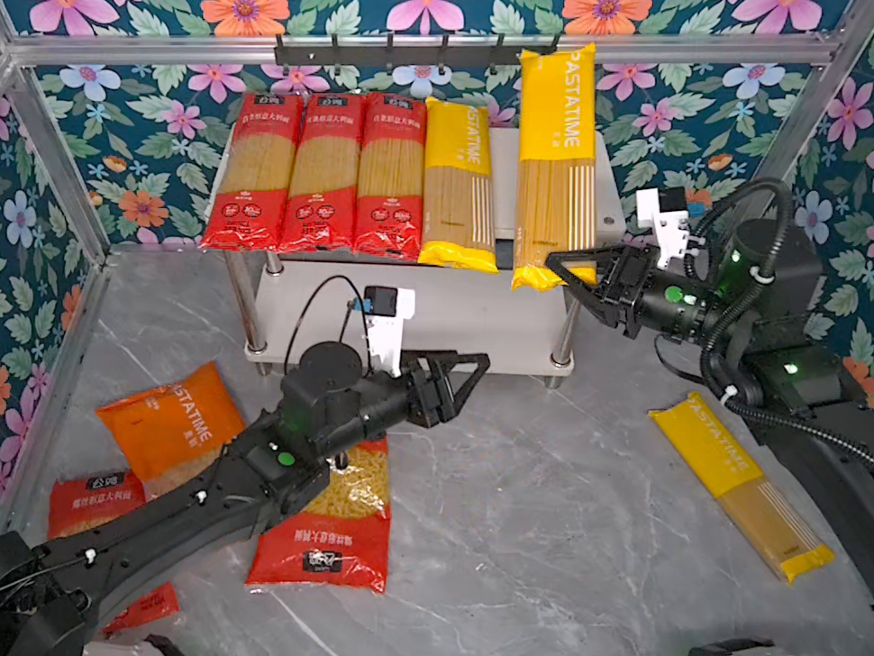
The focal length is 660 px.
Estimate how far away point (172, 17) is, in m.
0.924
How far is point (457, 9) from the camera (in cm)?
91.9
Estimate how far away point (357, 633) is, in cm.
82.8
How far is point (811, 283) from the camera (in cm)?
51.4
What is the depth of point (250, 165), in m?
0.805
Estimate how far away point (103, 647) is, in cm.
56.6
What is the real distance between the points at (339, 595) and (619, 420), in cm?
48.8
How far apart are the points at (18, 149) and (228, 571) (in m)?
0.712
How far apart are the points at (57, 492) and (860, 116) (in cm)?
124.3
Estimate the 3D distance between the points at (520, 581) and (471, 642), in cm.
10.1
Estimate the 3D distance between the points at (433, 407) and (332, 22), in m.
0.589
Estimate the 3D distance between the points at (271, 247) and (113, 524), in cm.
34.3
